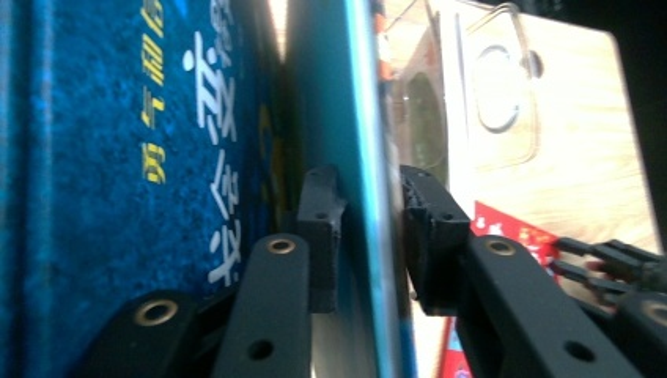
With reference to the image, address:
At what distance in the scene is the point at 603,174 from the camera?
565mm

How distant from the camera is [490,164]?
326mm

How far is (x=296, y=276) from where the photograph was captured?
2.49 inches

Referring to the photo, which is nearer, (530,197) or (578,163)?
(530,197)

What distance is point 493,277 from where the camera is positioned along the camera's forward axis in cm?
6.3

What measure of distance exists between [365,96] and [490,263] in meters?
0.050

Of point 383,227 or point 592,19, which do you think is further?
point 592,19

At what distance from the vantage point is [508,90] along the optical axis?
30.6 cm

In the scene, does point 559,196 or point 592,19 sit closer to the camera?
point 559,196

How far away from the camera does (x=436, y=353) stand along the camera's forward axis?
0.379 meters

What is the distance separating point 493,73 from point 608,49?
1.625 ft

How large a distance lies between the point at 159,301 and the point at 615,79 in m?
0.817

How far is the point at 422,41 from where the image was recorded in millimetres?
320

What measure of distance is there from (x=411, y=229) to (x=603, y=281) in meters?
0.468

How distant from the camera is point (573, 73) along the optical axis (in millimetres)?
572

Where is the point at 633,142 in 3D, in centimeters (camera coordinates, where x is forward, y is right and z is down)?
(61.6, 54.5, -8.5)

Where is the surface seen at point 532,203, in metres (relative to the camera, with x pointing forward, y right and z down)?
(0.482, 0.282, 0.021)
